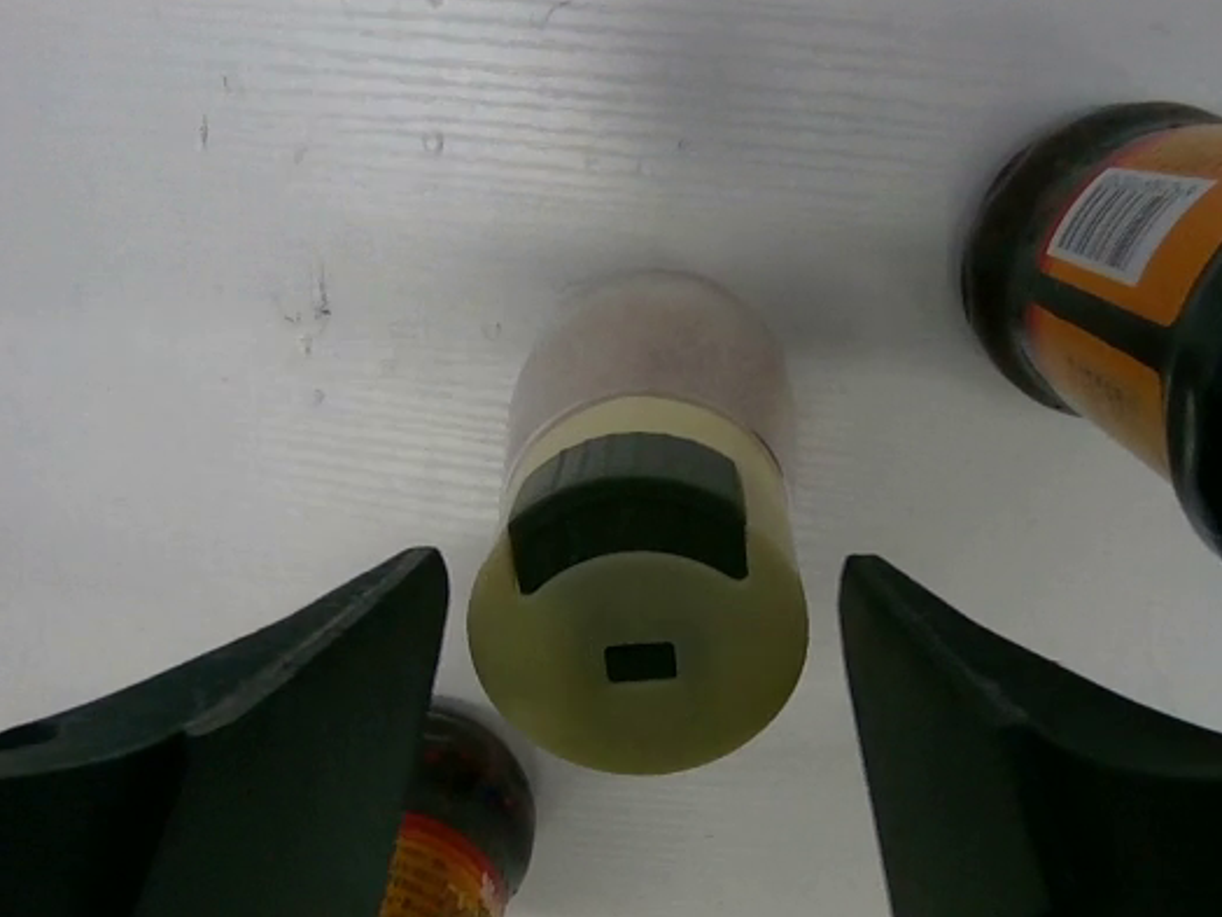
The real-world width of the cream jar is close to four centimetres.
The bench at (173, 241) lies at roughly twenty-one centimetres from the camera.
